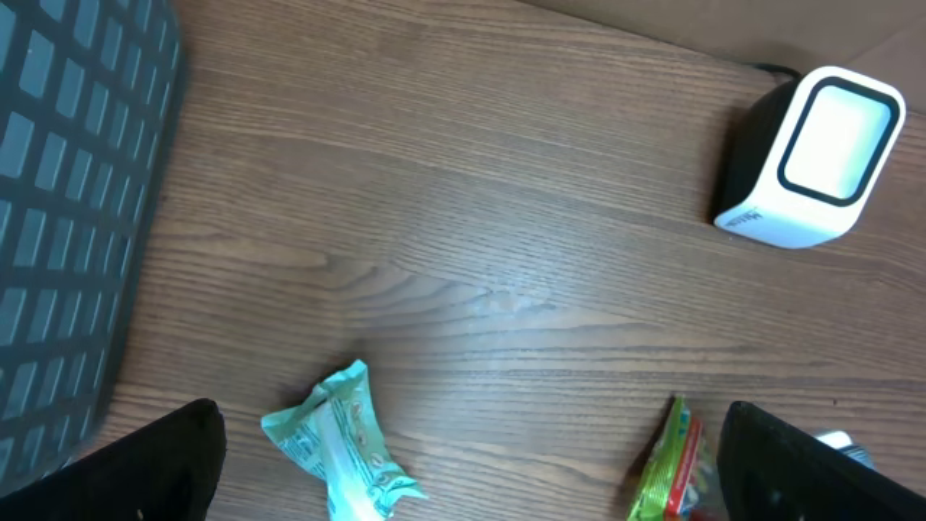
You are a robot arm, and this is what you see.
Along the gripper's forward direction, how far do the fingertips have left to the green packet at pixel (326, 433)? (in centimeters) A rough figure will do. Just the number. 16
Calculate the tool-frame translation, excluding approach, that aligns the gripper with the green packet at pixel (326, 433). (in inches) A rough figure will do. left by 4, down by 7
